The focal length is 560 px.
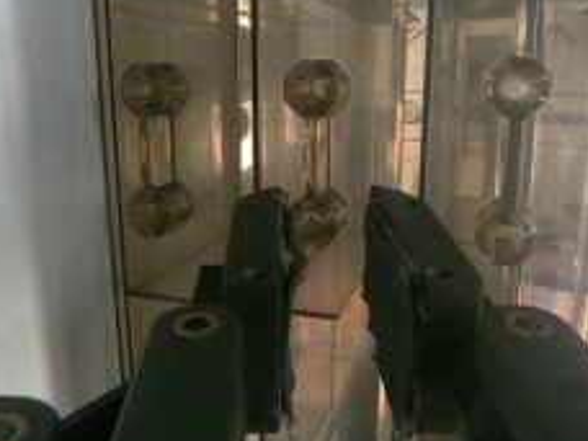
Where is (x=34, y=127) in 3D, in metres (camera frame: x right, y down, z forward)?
(-0.051, -0.018, 0.107)

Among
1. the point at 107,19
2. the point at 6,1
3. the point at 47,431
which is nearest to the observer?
the point at 47,431

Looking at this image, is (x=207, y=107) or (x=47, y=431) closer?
(x=47, y=431)

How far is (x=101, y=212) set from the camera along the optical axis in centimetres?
12.9

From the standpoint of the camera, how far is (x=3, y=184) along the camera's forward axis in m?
0.10

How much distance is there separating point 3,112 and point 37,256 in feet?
0.10

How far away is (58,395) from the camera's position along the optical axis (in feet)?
0.40

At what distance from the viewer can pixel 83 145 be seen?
121 mm

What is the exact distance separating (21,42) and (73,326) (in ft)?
0.20

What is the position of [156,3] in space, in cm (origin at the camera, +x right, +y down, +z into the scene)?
(-2.6, -4.1, 10.3)

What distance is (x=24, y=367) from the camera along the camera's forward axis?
4.39 inches

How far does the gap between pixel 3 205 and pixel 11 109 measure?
18 millimetres

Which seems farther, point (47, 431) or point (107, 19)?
point (107, 19)

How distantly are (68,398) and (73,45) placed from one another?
7.7cm

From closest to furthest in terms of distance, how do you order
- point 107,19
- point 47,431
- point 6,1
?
1. point 47,431
2. point 6,1
3. point 107,19

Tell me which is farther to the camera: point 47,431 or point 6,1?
point 6,1

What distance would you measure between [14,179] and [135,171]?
26 mm

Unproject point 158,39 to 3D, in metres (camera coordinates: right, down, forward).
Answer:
(-0.025, -0.033, 0.102)

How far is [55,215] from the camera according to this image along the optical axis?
115mm

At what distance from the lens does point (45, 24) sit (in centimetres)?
10.7

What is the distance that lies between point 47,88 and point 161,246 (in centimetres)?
3.9

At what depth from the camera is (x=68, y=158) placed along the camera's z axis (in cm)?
11.7

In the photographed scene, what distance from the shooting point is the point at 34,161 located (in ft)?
0.36
